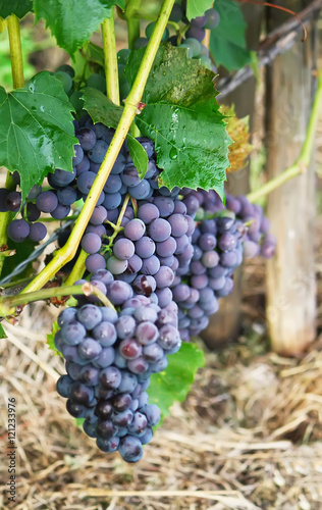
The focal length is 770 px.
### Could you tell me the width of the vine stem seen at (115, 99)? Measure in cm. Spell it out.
One centimetre

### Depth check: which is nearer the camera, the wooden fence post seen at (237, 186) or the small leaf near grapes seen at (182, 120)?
The small leaf near grapes

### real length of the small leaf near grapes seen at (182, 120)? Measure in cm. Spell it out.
Fourteen centimetres

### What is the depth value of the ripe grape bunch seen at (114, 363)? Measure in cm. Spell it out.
Sixty centimetres

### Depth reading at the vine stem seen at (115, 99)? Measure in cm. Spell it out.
Sixty-nine centimetres

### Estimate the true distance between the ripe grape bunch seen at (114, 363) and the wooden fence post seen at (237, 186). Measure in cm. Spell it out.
Sixty-eight centimetres

